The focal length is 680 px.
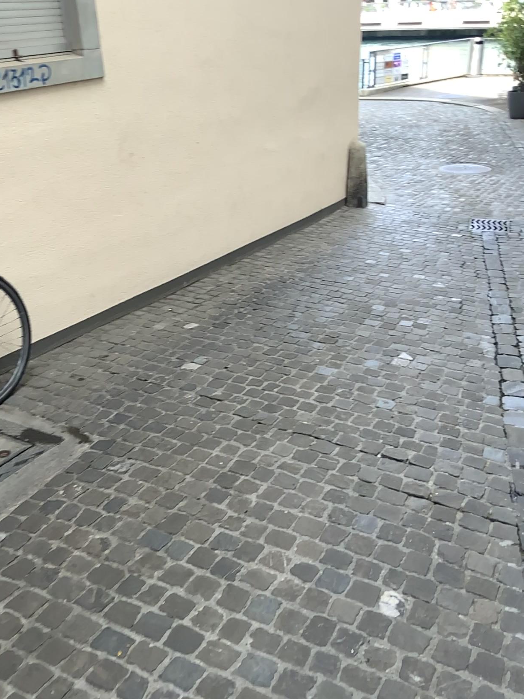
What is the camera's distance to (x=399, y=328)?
422 cm

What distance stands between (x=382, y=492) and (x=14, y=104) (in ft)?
8.34

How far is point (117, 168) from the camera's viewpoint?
4114 mm

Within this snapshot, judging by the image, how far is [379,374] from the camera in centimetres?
363

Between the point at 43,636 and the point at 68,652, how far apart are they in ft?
0.35

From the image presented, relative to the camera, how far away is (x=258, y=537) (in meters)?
2.39

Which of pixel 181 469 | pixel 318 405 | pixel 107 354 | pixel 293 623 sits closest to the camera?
pixel 293 623

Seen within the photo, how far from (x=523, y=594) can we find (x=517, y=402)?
1383 millimetres

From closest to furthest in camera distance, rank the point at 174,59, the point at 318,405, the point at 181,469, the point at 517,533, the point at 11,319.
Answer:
the point at 517,533 → the point at 181,469 → the point at 318,405 → the point at 11,319 → the point at 174,59

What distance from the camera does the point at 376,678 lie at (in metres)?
1.86

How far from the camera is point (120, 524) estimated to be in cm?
246

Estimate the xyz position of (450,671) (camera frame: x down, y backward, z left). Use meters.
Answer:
(0.87, -1.89, -0.51)

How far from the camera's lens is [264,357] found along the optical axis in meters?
3.80

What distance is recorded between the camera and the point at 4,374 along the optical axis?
11.4 ft

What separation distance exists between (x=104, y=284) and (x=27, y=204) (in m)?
0.81

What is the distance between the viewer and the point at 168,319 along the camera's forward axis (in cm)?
434

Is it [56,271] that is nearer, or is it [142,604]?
[142,604]

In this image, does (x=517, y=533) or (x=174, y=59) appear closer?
(x=517, y=533)

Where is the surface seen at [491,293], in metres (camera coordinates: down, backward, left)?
(-0.39, -4.82, -1.62)

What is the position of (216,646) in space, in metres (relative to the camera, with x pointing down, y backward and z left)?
(0.84, -1.96, 0.13)

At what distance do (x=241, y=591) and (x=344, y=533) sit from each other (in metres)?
0.45

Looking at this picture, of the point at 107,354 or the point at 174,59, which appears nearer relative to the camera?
the point at 107,354

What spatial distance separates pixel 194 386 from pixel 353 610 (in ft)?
5.37
